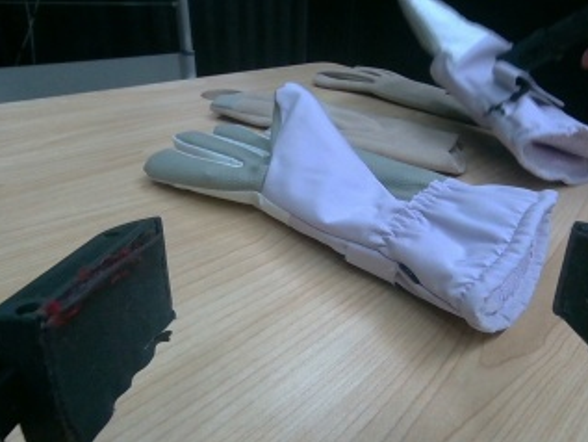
- closest between point <160, 418> and point <524, 106>: point <160, 418>
- farther target (point <84, 86>, point <483, 377>): point <84, 86>
- depth to point <494, 171>: 31.5 cm
- farther of point <256, 194> and point <446, 119>: point <446, 119>
- point <256, 194> to point <160, 418> dist: 13.2 cm
